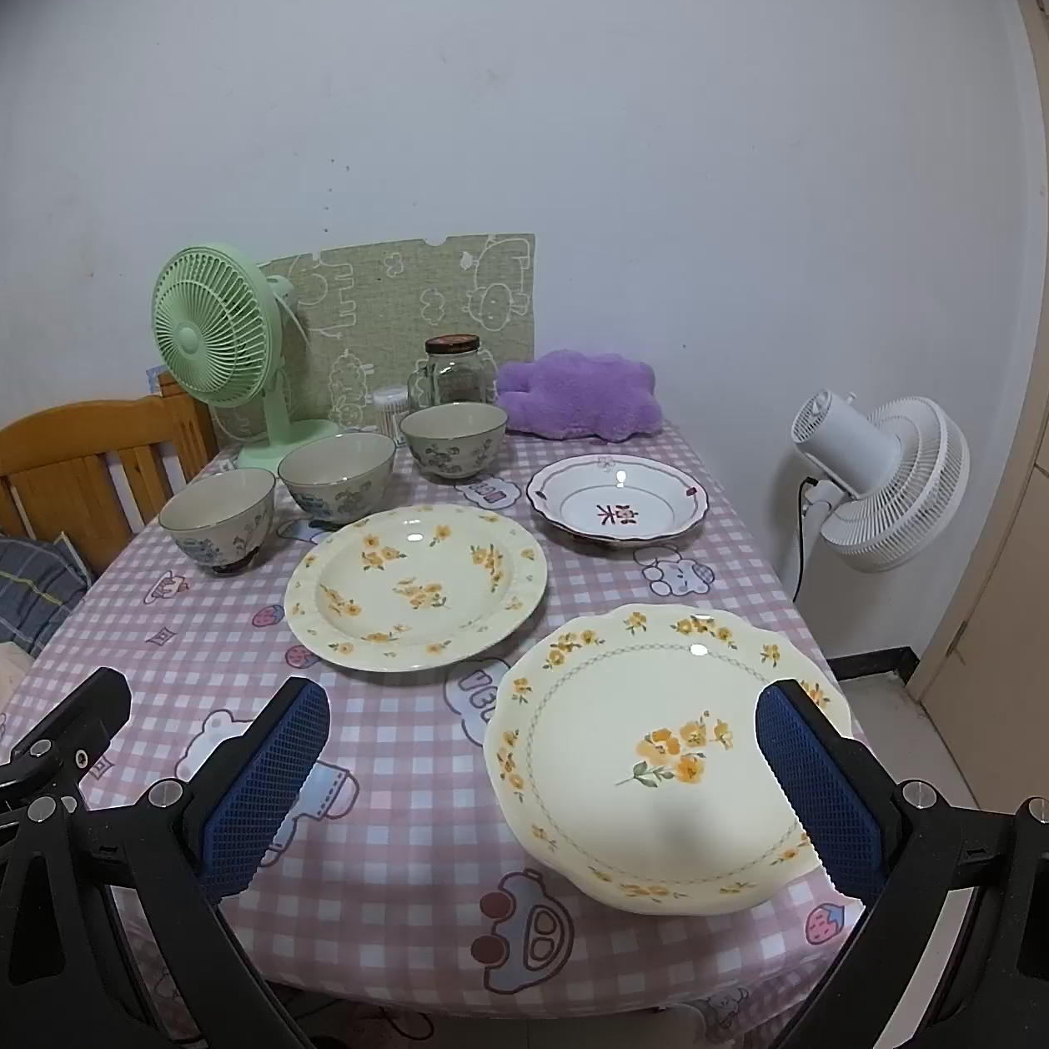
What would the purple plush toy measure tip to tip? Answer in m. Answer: 0.216 m
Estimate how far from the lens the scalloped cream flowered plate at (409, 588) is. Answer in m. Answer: 0.411 m
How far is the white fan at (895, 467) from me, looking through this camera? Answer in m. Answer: 0.597 m
